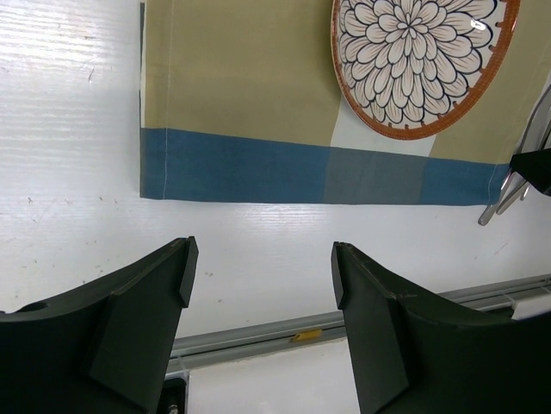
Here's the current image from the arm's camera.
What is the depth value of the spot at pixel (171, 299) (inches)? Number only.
5.0

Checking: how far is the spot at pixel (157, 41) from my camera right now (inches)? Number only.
10.0

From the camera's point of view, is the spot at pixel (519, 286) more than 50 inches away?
Nope.

